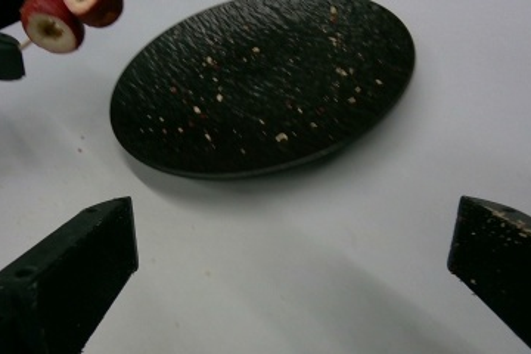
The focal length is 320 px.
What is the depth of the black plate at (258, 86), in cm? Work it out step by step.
True size ≈ 19.3 cm
Edges: (115, 89), (403, 89)
Apparent size = 403 − 115 = 288 px
Depth = focal length × true size ÷ apparent size = 320 × 19.3 ÷ 288 = 21.4 cm
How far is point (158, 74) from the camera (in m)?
0.25
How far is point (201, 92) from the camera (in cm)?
23.2
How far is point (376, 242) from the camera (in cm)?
14.9
